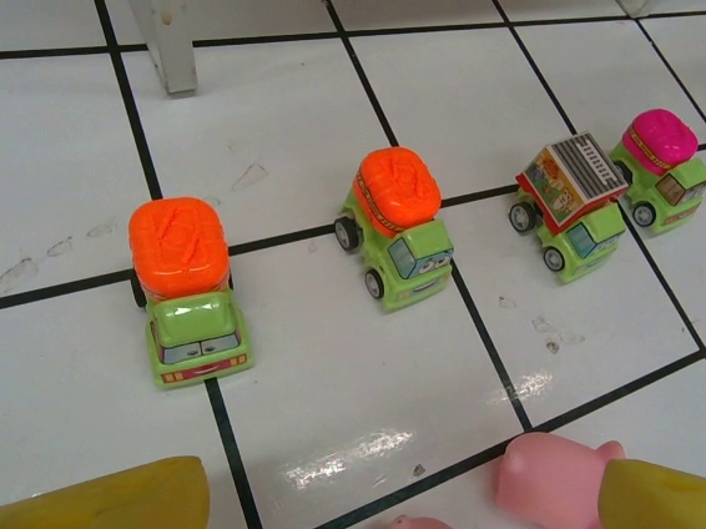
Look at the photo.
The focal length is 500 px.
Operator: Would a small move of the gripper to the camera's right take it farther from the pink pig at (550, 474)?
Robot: no
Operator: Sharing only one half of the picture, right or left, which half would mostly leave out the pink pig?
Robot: left
